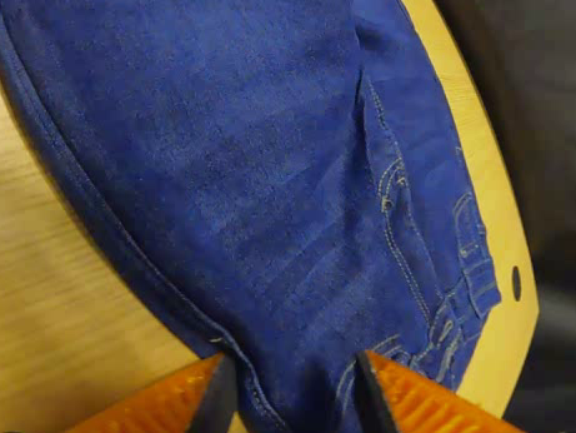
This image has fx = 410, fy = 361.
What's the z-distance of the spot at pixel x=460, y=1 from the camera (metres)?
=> 0.487 m.
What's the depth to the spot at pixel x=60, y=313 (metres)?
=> 0.109 m.
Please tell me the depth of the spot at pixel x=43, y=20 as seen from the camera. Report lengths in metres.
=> 0.102 m.
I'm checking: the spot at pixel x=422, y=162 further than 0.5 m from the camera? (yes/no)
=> No.
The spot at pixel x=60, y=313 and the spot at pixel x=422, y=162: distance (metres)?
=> 0.275 m.
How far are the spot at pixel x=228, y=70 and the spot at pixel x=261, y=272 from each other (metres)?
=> 0.098 m.
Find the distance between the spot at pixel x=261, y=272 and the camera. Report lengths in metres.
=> 0.161 m.
